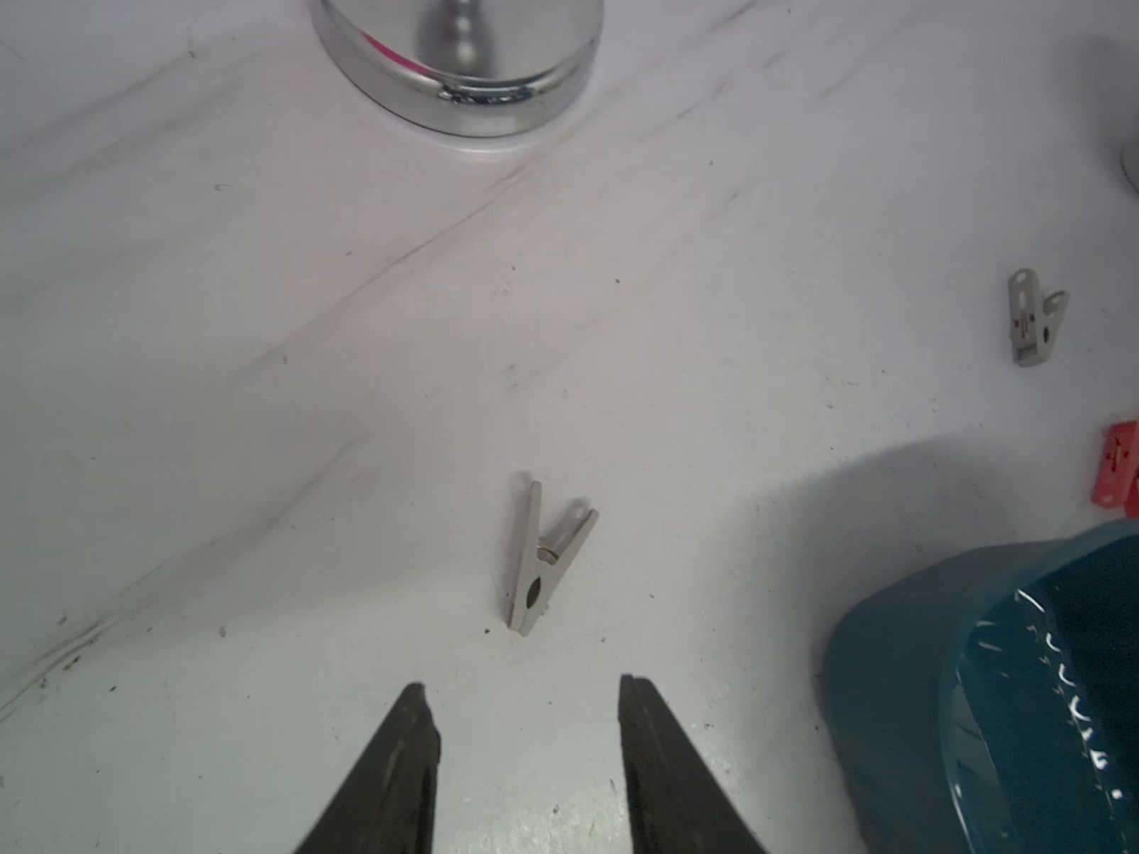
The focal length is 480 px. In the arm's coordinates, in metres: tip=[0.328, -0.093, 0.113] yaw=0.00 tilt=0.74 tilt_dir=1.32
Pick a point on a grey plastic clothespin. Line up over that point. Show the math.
Grey plastic clothespin: pixel (1038, 315)
Spot straight below the gripper: (455, 627)
Offset right in the picture ~ 0.337 m
Offset up in the picture ~ 0.154 m
Picture right, in the arm's axes = (cos(yaw), sin(yaw)) = (cos(0.00), sin(0.00)) = (1.000, 0.000)
Picture up, in the arm's axes = (-sin(yaw), cos(yaw)) = (0.000, 1.000)
Move = offset right * picture right + offset up * picture up = 0.337 * (1.000, 0.000) + 0.154 * (0.000, 1.000) = (0.337, 0.154) m
New position = tip + move = (0.328, -0.093) + (0.337, 0.154) = (0.665, 0.061) m
Distance to move = sqrt(0.337**2 + 0.154**2) = 0.371 m
Lined up before the move (within 0.02 m)? 0.371 >= 0.02, so no
